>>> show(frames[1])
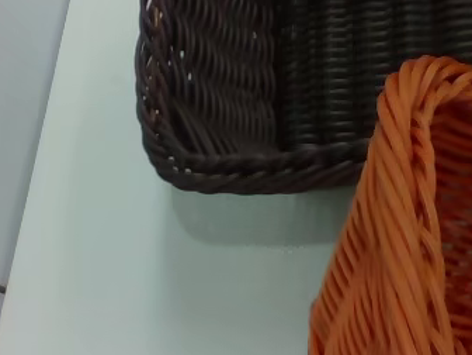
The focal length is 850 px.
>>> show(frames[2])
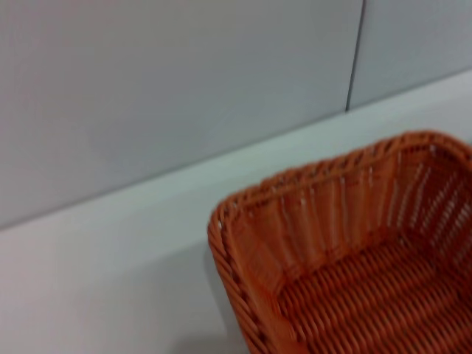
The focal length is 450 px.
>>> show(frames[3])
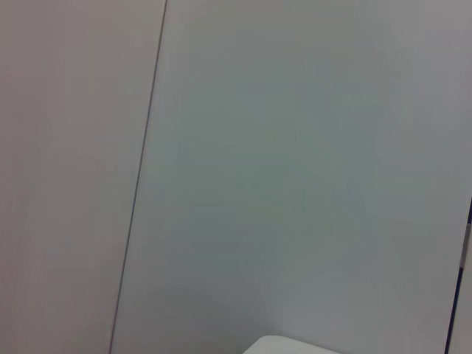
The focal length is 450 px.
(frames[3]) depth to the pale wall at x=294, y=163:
19.8 inches.
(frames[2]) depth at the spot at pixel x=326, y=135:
19.8 inches.
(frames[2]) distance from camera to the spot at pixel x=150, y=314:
15.4 inches.
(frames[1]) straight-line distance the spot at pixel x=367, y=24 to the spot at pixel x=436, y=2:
1.5 inches.
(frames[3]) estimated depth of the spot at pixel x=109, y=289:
23.8 inches.
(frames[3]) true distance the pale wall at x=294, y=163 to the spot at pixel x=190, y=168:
5.1 inches.
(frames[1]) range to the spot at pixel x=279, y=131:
18.1 inches.
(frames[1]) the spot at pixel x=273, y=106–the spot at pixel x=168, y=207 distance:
3.2 inches.
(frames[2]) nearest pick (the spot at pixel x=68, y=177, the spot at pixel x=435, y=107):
The spot at pixel x=68, y=177.
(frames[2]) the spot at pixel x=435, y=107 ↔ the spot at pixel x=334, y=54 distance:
6.2 inches.
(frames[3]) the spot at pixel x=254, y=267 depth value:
20.7 inches.
